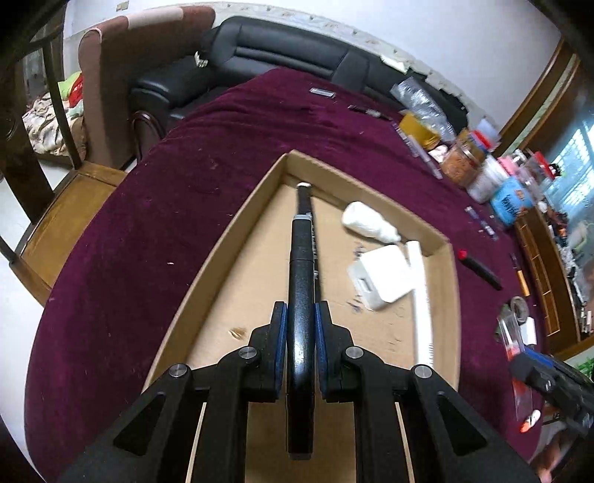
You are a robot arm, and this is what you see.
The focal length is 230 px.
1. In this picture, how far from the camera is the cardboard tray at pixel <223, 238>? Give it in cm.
Estimated at 13.4 cm.
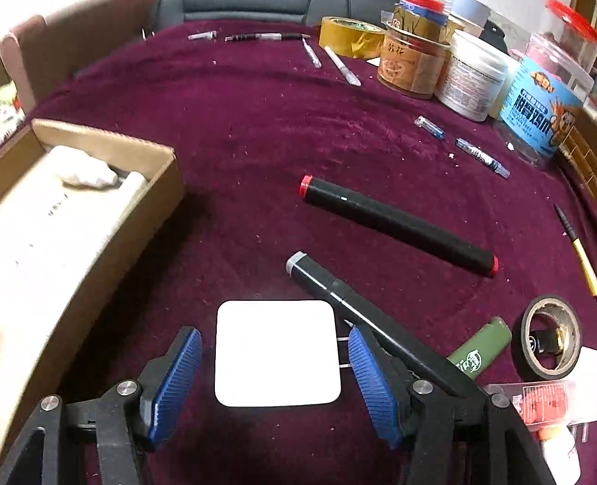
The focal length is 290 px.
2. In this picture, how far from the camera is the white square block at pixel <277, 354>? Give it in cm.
Estimated at 10.6 cm.
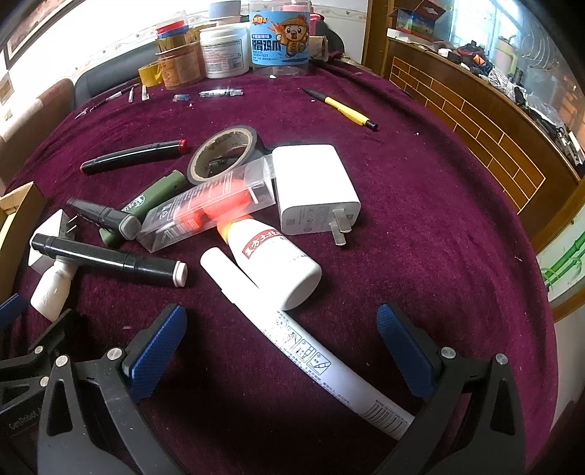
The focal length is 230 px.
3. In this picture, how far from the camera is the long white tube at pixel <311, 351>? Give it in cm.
Estimated at 9.0 cm.
